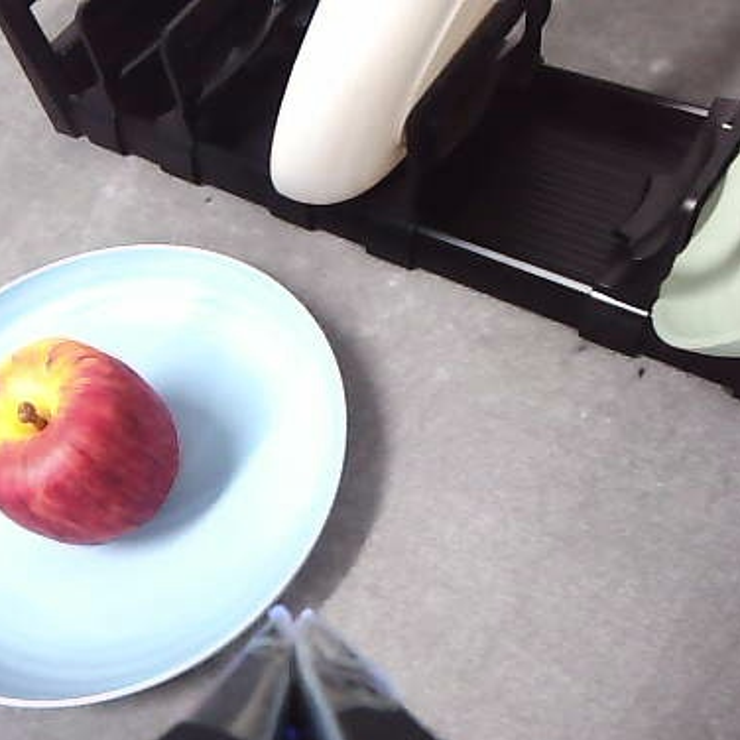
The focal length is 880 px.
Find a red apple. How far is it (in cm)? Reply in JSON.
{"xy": [67, 439], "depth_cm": 29.3}
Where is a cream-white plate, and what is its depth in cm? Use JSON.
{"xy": [370, 89], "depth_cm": 27.6}
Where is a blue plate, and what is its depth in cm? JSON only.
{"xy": [221, 394], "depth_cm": 37.3}
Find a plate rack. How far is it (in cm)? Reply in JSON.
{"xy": [536, 195], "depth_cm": 38.7}
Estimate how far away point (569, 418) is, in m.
0.339
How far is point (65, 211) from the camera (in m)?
0.449
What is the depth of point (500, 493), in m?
0.330
